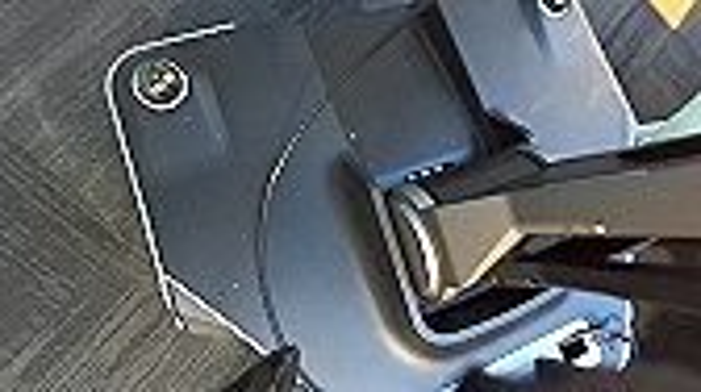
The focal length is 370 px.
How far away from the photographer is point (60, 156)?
61.2cm

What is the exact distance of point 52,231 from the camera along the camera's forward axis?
0.604 m

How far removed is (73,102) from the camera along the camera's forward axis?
2.036 ft

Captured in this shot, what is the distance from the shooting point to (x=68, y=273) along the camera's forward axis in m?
0.607

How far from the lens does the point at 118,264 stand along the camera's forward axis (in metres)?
0.628

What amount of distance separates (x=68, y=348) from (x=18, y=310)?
0.095m

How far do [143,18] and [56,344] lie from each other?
1.860 feet

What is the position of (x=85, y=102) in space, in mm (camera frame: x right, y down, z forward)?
(-438, -176, 626)

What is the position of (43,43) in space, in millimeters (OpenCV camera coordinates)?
(-499, -269, 614)

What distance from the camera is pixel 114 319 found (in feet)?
2.036

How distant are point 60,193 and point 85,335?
23.6cm

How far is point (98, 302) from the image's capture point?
61.6 cm

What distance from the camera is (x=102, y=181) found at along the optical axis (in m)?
0.627

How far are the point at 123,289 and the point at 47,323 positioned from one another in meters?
0.117

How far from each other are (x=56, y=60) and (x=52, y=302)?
398 mm

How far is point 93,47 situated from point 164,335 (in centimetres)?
50.7

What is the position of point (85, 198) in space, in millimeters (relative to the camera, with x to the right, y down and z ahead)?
(-433, -14, 619)

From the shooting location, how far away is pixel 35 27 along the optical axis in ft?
2.014
